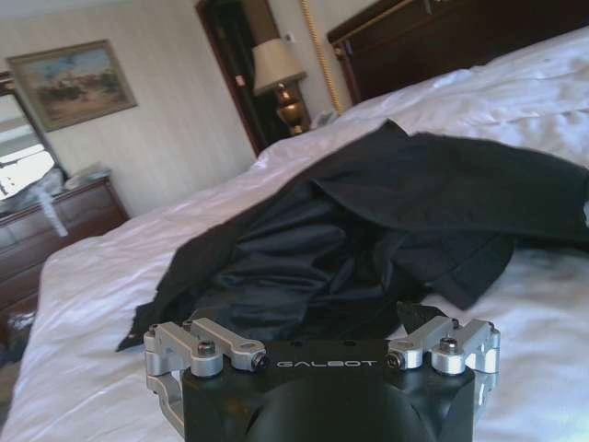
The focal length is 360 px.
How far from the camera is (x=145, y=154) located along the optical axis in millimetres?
3545

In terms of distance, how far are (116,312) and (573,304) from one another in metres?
0.604

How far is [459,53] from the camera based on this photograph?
1881 mm

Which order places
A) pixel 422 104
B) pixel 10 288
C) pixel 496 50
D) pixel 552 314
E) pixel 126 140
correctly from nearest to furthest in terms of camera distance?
pixel 552 314 → pixel 422 104 → pixel 496 50 → pixel 10 288 → pixel 126 140

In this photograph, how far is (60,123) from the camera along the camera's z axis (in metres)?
3.127

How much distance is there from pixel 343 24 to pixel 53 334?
2382 millimetres

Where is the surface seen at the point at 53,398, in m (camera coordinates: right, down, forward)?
(-0.263, 0.186, 0.389)

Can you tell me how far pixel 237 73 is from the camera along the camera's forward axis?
12.727 ft

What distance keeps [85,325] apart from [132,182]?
10.515 feet

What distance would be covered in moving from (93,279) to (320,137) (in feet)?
3.367

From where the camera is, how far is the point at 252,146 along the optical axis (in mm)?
4123

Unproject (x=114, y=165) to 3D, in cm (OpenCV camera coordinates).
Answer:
(-172.0, -57.6, 339.8)

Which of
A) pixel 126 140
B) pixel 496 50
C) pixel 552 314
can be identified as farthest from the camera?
pixel 126 140

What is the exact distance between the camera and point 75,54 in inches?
124.57

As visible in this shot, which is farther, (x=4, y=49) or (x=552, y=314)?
(x=4, y=49)

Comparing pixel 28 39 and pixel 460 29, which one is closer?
pixel 460 29

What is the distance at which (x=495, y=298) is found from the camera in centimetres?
33.2

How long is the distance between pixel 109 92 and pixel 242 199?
2911mm

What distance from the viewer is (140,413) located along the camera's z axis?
0.313 meters

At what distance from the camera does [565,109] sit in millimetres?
698

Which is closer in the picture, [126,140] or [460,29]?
[460,29]

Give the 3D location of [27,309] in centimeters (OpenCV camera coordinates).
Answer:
(-200.7, 62.0, 266.9)

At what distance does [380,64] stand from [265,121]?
1.992 meters
